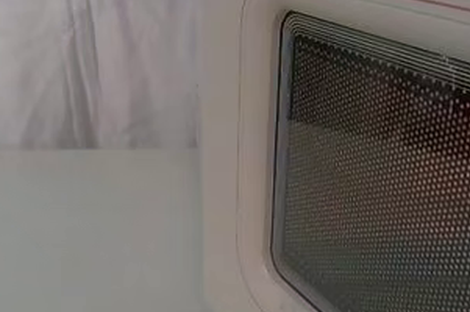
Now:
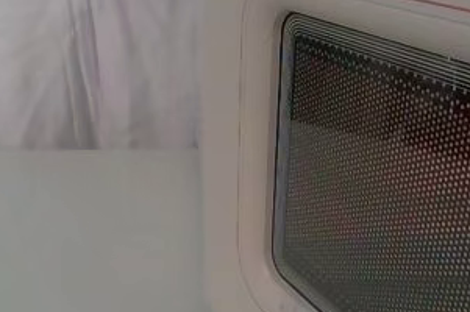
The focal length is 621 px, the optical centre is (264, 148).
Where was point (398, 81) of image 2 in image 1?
[398, 81]
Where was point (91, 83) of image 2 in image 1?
[90, 82]
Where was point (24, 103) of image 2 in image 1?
[23, 102]
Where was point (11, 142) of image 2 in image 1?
[10, 141]
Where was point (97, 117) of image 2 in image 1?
[96, 116]
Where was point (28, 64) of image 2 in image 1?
[27, 63]
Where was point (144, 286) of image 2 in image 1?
[143, 285]
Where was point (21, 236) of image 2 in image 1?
[20, 235]
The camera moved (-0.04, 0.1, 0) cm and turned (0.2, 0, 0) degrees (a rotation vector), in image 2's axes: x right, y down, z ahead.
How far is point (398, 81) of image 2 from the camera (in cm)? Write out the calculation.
In image 1: (398, 81)
Lens distortion: small
Corrected for the turn = (398, 81) rotated by (-0.2, 0, 0) degrees = (398, 83)
Parallax in y = 83 - 81 = 2 px, too small to triangulate
Depth ≈ 21.5 cm
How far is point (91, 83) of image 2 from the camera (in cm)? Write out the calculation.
In image 1: (90, 82)
Lens distortion: small
Corrected for the turn = (90, 82) rotated by (-0.2, 0, 0) degrees = (90, 84)
Parallax in x = 90 - 91 = -1 px, too small to triangulate
Depth ≈ 66.3 cm
